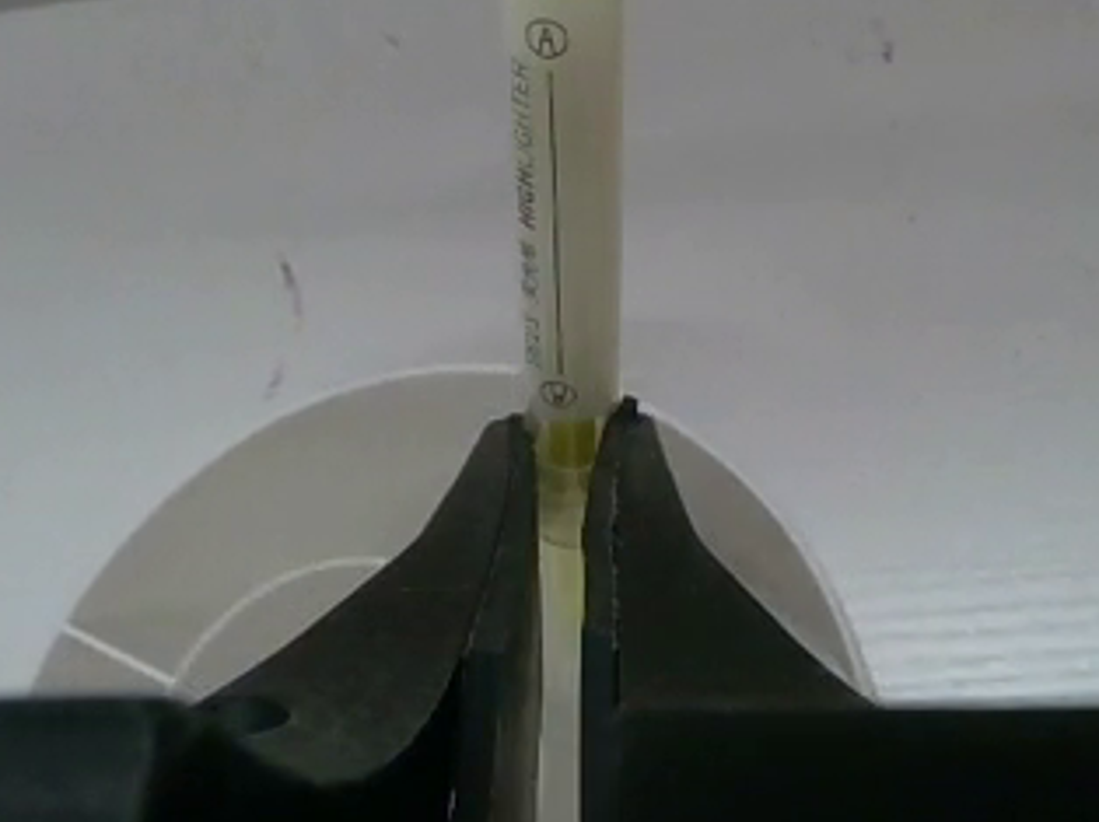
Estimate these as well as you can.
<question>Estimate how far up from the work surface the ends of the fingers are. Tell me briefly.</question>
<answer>I'd estimate 169mm.</answer>
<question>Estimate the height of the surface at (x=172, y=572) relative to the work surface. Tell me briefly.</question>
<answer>It's 86mm up.</answer>
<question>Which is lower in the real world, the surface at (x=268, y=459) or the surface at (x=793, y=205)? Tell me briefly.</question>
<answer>The surface at (x=793, y=205) is lower.</answer>
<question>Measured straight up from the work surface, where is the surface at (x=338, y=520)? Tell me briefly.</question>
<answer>It's 76mm up.</answer>
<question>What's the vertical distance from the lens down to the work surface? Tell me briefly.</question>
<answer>The camera is at 302mm.</answer>
